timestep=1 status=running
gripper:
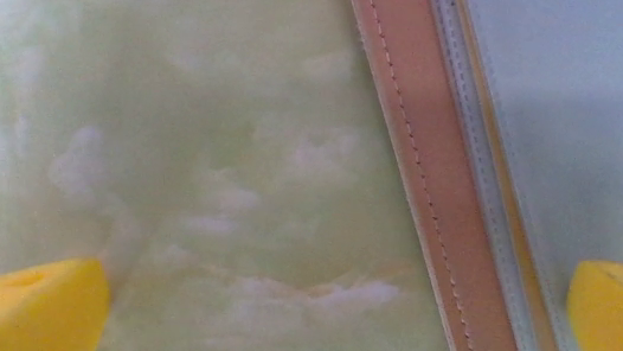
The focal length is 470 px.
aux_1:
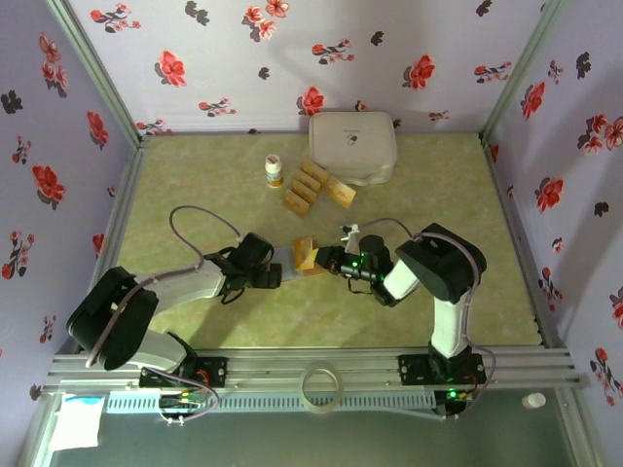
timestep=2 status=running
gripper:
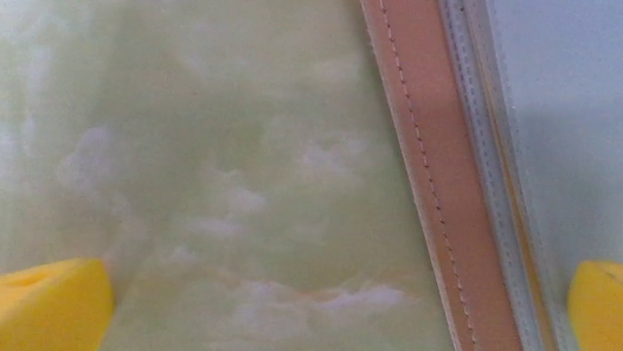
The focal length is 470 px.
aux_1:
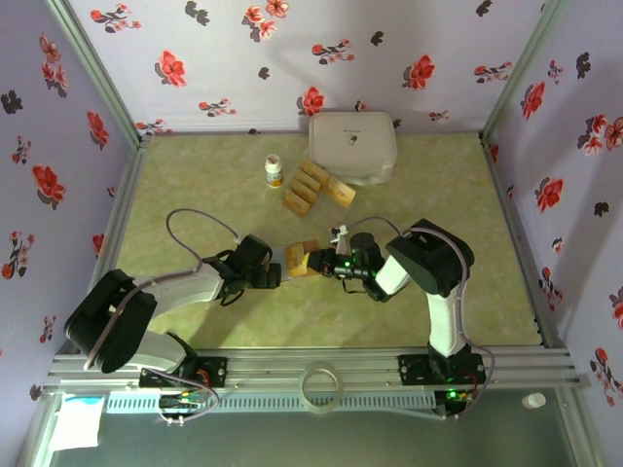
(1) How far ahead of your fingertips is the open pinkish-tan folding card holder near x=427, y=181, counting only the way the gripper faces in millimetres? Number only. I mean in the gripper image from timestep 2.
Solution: 11
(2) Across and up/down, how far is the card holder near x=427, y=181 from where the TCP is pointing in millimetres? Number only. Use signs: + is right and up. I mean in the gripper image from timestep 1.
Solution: [19, 11]
